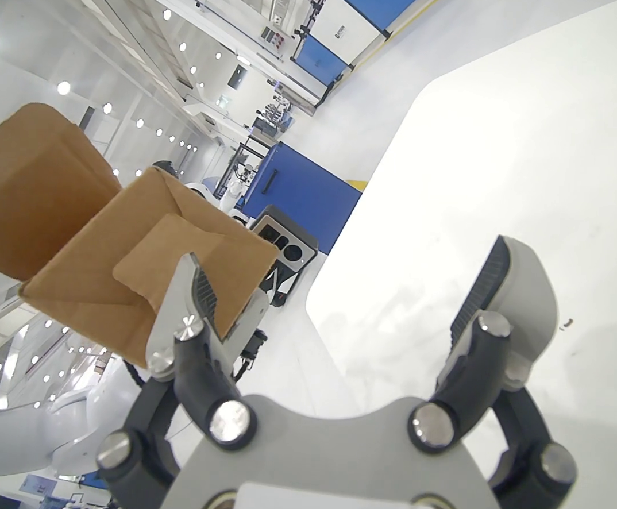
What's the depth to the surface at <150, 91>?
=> 544.1 centimeters
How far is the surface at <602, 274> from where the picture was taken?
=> 19.6 centimeters
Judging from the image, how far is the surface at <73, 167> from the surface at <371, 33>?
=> 499.9 centimeters
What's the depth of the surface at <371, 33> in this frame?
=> 380.5 centimeters
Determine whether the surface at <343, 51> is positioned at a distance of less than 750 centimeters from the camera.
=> Yes
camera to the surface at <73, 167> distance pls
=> 14.5 centimeters
